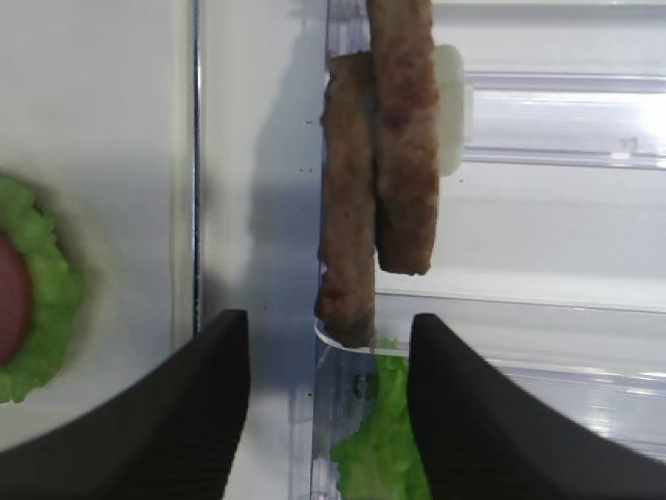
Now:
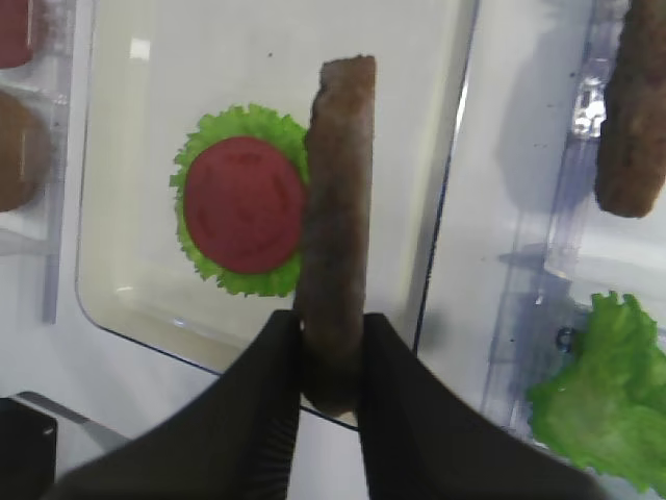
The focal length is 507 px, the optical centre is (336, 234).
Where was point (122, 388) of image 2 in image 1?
out of view
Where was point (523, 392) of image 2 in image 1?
[328, 451]
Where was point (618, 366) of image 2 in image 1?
[399, 446]
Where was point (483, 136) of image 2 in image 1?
[241, 166]
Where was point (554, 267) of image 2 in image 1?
hidden
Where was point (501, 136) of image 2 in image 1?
[261, 165]
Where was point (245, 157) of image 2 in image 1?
out of view
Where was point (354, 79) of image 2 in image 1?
moved
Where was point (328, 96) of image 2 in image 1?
moved
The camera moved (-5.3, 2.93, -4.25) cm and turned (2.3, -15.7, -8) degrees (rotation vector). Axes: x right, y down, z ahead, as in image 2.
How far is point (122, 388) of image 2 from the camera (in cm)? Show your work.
In image 1: out of view, so can't triangulate
Depth ≈ 40.2 cm
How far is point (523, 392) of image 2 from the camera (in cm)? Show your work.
In image 1: (328, 451)
Lens distortion: small
Without the rotation = (328, 451) rotated by (-2.3, 15.7, 8) degrees = (437, 488)
Disparity in y = 488 - 392 = 96 px
Pixels from centre = 488 - 234 = 254 px
Depth = (focal length * move down - pixels from centre * move ahead) / disparity = (507 * 2.93 - 254 * (-4.25)) / 96 = (1485.51 - (-1079.5)) / 96 = 2565.01 / 96 = 26.7 cm
